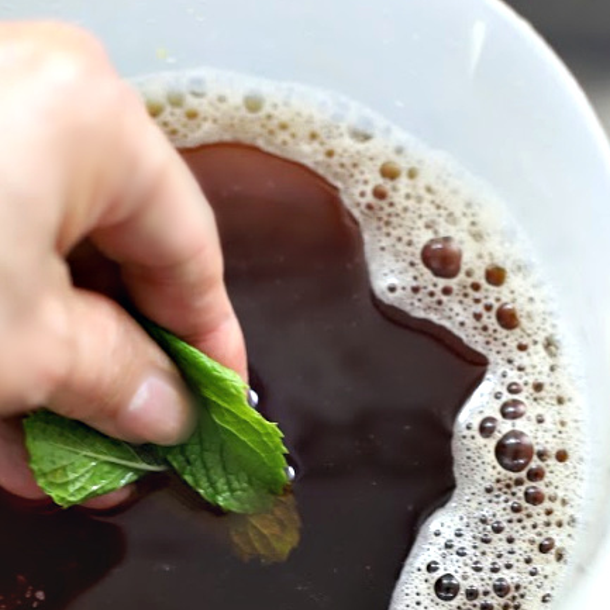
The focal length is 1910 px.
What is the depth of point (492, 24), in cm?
42.2
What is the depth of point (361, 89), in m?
0.479
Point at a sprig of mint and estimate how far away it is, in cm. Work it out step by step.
Position in the image: (199, 461)
Opposite edges: (30, 452), (281, 438)
Span in pixels = sqrt((281 - 30)^2 + (452 - 438)^2) = 251 px
Actual span ≈ 5.5 cm
Distance = focal length * actual span / span in pixels = 1910 * 5.5 / 251 = 41.9 cm
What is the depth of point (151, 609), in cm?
43.8
